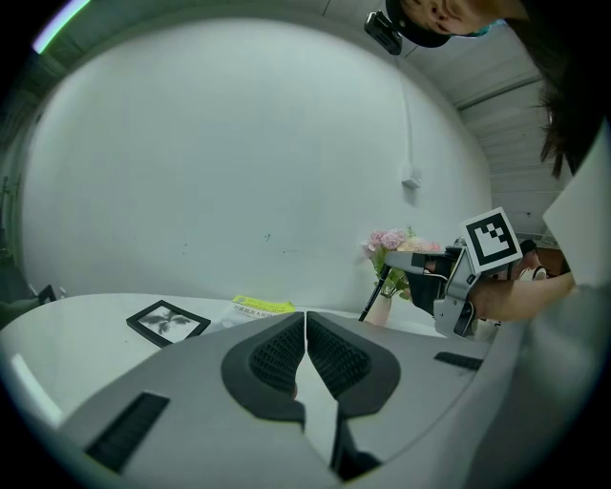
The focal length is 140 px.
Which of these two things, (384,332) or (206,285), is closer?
(384,332)

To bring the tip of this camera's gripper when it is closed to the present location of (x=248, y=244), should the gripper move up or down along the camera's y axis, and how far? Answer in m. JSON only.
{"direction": "up", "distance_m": 0.048}

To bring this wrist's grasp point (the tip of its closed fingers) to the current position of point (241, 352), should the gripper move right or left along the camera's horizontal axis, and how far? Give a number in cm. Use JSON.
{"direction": "left", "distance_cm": 3.8}

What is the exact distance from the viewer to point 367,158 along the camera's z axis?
48.8 centimetres

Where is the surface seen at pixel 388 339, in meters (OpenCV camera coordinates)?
(0.045, 0.052, 0.063)

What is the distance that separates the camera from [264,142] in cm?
39.5

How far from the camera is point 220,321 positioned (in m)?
0.291

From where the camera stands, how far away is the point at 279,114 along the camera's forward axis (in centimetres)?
39.0

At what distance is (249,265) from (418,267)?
0.422 m

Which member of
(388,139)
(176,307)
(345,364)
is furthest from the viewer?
(388,139)

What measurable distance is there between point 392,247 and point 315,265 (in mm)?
248

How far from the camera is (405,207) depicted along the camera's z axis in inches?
22.04

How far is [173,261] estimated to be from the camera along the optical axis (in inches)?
14.33

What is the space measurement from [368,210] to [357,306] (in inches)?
15.13

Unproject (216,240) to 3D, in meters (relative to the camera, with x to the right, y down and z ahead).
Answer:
(-0.269, -0.009, 0.396)

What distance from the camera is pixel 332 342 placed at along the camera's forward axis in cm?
7.6

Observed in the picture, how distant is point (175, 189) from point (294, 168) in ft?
1.266

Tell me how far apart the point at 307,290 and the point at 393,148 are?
0.705m

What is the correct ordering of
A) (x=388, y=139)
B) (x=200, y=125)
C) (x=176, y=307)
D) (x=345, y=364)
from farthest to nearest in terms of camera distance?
(x=388, y=139)
(x=200, y=125)
(x=176, y=307)
(x=345, y=364)

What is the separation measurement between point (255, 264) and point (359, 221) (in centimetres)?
38.9

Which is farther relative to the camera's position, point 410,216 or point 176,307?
point 410,216

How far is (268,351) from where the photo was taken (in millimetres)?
66

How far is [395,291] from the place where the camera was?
1.140 feet

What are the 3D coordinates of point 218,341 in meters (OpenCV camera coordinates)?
(-0.046, 0.052, 0.061)

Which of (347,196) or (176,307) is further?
(347,196)

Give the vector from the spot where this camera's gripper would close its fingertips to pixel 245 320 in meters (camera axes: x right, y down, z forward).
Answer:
(-0.158, 0.142, 0.214)

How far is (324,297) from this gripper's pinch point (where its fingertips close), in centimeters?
42.3
